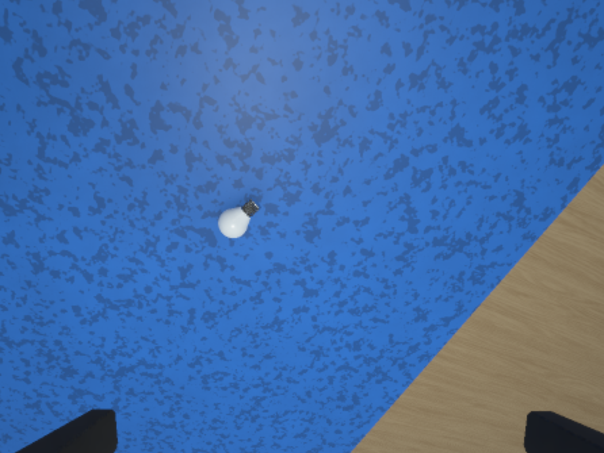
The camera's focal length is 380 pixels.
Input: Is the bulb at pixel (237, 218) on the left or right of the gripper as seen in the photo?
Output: Left, I think.
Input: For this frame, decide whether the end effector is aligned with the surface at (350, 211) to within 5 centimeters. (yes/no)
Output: No.
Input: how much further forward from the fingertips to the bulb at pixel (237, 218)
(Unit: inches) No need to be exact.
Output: Estimated 8 inches.
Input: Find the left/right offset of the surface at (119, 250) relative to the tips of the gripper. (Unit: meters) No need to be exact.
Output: 0.15 meters to the left.
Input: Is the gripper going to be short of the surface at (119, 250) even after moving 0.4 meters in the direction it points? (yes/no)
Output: No.
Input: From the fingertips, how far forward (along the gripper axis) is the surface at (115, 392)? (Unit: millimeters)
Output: Around 305 millimeters to go.
